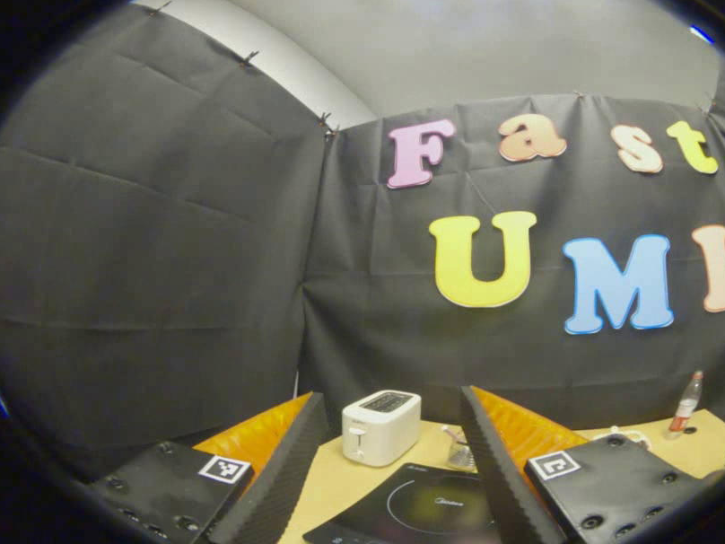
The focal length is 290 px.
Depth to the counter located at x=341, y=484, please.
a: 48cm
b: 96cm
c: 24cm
a: 48cm
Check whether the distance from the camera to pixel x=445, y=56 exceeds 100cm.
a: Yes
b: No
a: Yes
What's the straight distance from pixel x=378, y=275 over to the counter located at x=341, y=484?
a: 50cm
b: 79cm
b: 79cm
